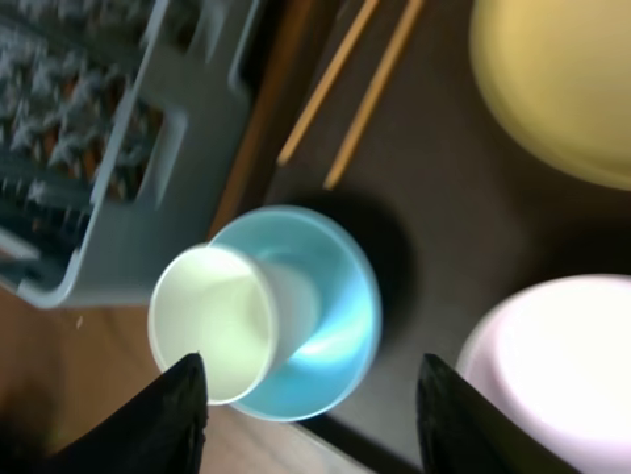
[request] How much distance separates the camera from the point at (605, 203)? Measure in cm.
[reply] about 23.3 cm
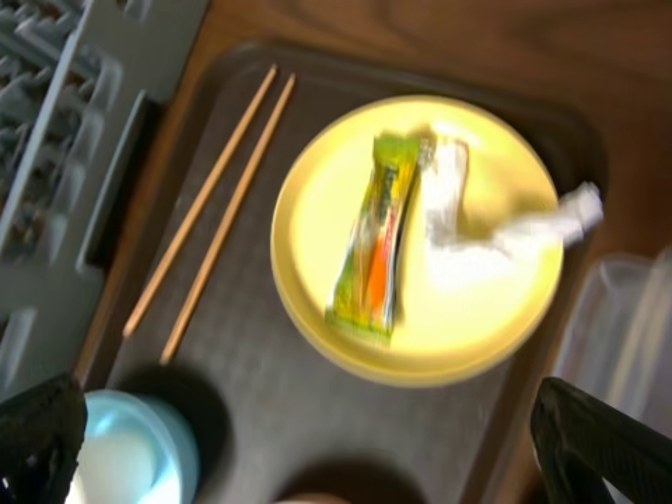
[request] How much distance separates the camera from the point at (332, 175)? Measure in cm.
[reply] about 33.0 cm
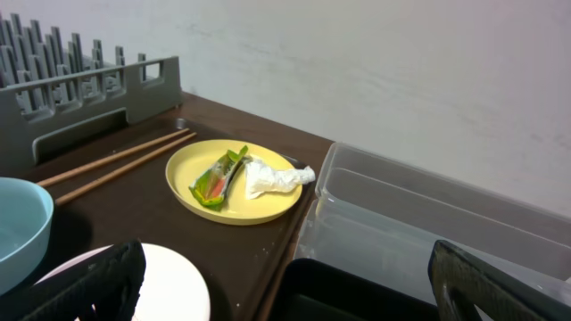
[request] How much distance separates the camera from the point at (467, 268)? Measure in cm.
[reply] about 7.6 cm
